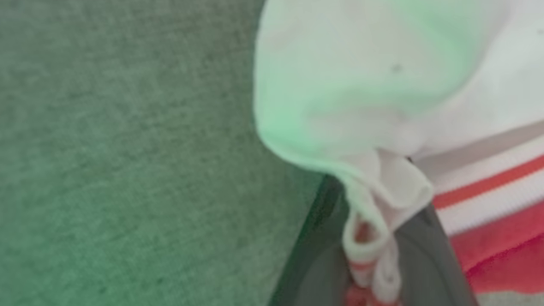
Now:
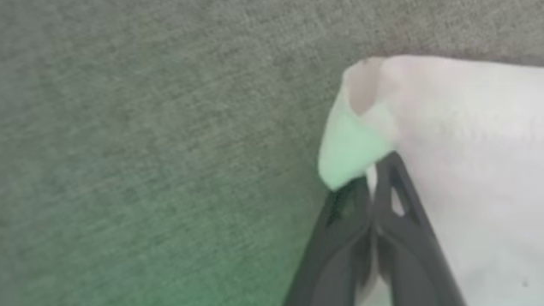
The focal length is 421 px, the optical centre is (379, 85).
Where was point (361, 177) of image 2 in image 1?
moved
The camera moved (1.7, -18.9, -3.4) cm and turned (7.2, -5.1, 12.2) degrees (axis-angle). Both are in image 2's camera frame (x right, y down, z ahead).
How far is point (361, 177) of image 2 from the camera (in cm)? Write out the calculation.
Same point in image 1: it moved, so can't triangulate
Estimated depth ≈ 8.9 cm
